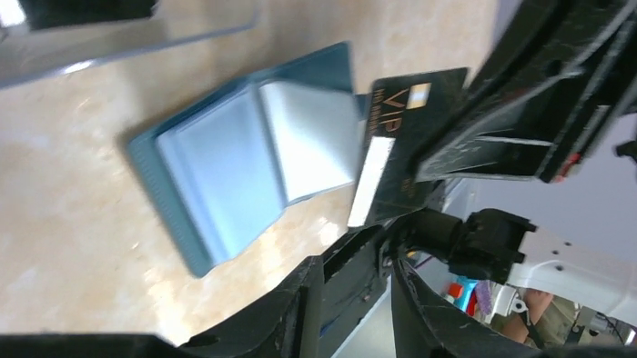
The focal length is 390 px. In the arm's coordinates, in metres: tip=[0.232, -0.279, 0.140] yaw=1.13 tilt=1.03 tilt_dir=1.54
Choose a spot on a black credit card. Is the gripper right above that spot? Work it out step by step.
Black credit card: pixel (416, 99)
Spot straight below the gripper: (161, 191)
Error right in the picture ≈ 0.065 m
Error up in the picture ≈ 0.050 m
Picture right, in the arm's axes = (cos(yaw), sin(yaw)) = (cos(1.13), sin(1.13)) = (0.427, 0.904)
Picture up, in the arm's axes = (-sin(yaw), cos(yaw)) = (-0.904, 0.427)
Move = error right · picture right + error up · picture up = 0.065 · (0.427, 0.904) + 0.050 · (-0.904, 0.427) = (-0.017, 0.080) m
New position = tip + move = (0.232, -0.279) + (-0.017, 0.080) = (0.215, -0.199) m
Length of the move = √((-0.017)² + 0.080²) = 0.082 m
Lined up (within 0.02 m)? 0.082 ≥ 0.02, so no
